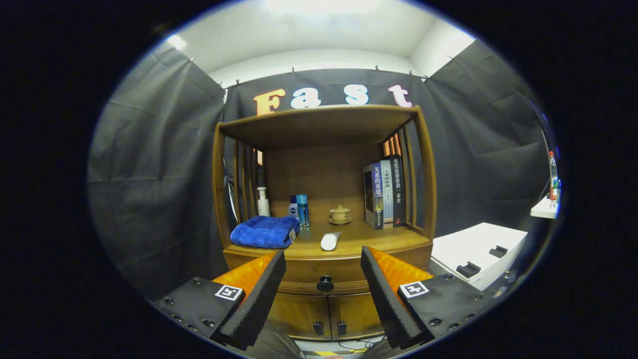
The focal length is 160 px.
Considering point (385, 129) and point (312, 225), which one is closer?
point (385, 129)

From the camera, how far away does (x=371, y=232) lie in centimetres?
49.2

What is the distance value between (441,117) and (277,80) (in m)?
1.704

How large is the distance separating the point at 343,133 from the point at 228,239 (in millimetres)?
556

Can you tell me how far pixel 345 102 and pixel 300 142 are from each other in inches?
35.78

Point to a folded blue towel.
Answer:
(264, 232)

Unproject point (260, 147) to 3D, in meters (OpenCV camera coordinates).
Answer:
(-0.268, -0.191, 0.650)

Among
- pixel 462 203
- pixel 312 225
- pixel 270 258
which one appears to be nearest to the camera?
pixel 270 258

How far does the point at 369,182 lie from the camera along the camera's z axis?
575 mm

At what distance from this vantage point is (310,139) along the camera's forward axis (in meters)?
0.621

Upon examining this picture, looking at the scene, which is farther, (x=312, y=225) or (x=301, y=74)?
(x=301, y=74)

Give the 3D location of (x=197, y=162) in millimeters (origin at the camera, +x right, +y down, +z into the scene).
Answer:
(-837, -177, 836)

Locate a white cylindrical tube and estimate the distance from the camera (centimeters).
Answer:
(329,241), 37.6 centimeters

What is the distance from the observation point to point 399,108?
1.185 feet

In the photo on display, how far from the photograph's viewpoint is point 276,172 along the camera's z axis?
29.20 inches

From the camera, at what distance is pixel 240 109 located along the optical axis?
132.9 cm

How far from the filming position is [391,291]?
6.7 centimetres

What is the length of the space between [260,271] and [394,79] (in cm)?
189.5

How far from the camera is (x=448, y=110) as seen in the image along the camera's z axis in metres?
1.003
